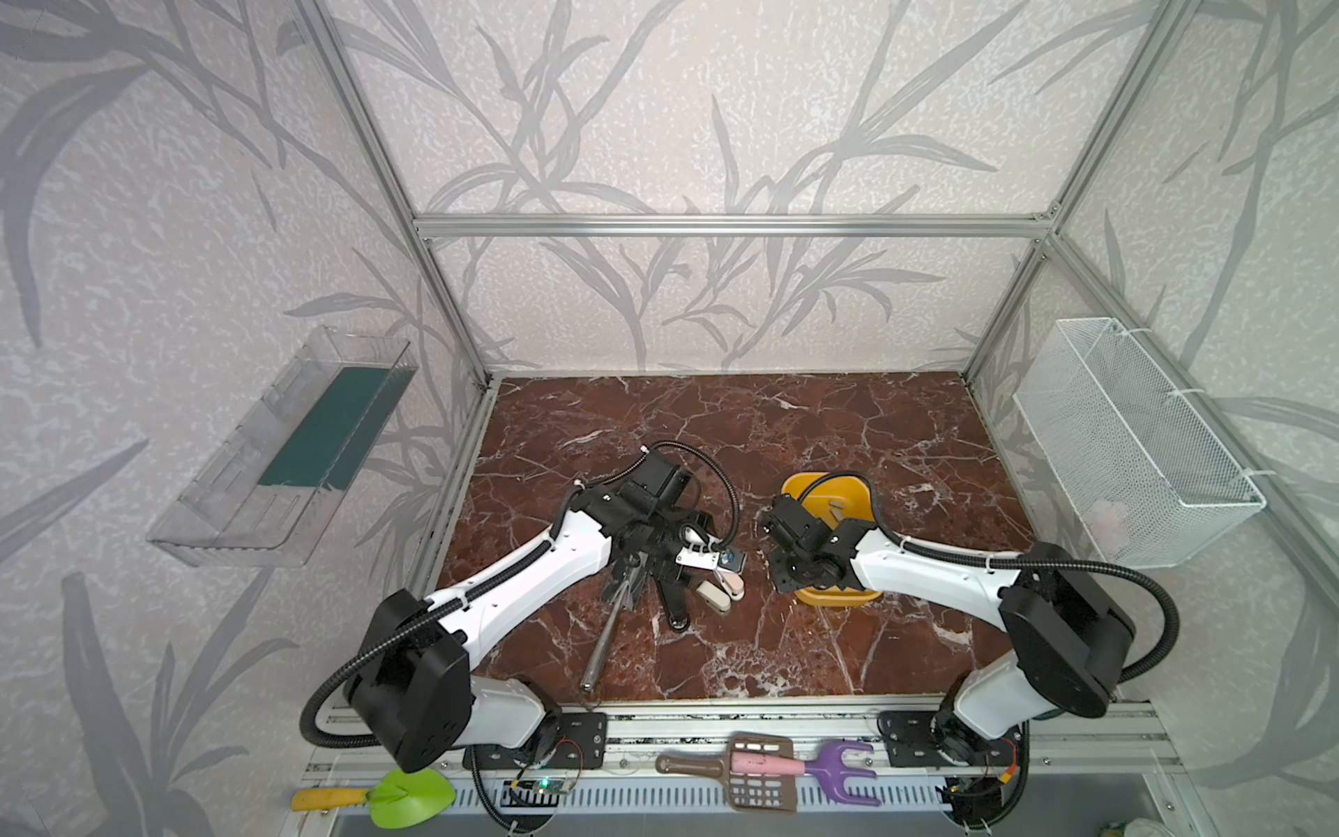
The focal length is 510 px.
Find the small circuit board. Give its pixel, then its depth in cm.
(529, 791), 74.1 cm
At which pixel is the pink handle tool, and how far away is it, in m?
(739, 762), 0.707 m
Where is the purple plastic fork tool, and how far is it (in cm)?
(833, 771), 71.4 cm
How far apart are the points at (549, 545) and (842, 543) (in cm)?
35.7
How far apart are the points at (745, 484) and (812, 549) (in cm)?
36.4
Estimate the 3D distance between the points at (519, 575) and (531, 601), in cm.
3.1
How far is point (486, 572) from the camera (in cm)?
48.2
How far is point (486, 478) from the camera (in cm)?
105.4
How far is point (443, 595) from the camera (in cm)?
45.0
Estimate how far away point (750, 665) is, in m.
0.83
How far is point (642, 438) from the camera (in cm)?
112.1
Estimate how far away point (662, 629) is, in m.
0.86
